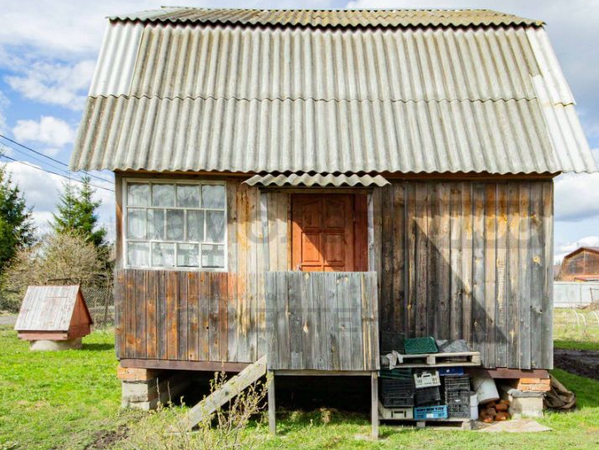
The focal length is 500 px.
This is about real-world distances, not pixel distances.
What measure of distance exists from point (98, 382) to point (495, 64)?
9.33 m

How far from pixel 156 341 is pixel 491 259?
206 inches

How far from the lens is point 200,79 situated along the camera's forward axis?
8786 mm

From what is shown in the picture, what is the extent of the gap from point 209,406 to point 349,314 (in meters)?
2.16

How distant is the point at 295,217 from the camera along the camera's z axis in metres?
7.89

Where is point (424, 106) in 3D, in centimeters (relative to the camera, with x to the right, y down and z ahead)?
(208, -193, 832)

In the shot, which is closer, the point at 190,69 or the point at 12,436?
the point at 12,436

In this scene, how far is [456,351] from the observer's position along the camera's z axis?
7081 millimetres

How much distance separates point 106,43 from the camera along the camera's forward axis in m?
9.22

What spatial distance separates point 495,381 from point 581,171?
352 cm

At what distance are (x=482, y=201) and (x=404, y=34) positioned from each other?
12.6ft

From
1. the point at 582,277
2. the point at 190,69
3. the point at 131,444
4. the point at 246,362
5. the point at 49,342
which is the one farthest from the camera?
the point at 582,277

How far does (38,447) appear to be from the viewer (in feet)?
20.2

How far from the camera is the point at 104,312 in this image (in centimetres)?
2050

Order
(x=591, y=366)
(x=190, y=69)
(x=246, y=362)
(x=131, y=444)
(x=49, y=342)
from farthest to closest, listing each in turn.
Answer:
(x=49, y=342) → (x=591, y=366) → (x=190, y=69) → (x=246, y=362) → (x=131, y=444)

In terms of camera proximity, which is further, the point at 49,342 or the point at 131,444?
the point at 49,342

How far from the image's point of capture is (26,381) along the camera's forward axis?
9712 mm

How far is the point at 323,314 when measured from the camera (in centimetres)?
671

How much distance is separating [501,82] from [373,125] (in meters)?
2.46

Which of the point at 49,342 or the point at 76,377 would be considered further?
the point at 49,342

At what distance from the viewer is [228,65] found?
9057mm

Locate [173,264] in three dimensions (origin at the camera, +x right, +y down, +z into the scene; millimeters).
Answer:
(-1908, 626, 7803)

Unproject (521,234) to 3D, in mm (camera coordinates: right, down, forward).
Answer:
(3377, 149, 7386)
